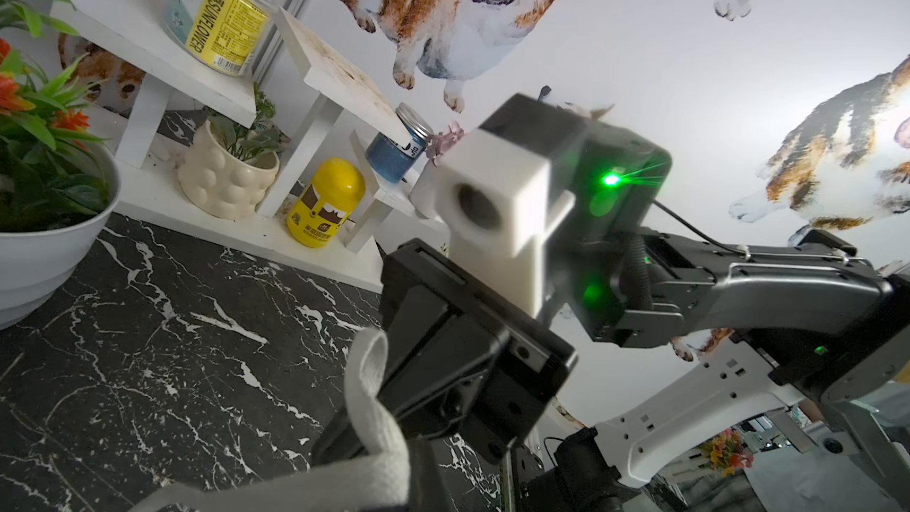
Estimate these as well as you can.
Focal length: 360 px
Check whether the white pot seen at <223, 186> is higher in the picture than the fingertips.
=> yes
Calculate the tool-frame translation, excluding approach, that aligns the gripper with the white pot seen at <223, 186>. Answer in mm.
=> left: 217, down: 31
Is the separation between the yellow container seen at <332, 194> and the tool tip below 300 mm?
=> no
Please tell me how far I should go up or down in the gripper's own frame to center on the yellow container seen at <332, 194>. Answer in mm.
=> down: 61
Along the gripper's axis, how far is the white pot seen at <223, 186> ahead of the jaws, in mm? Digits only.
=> 346
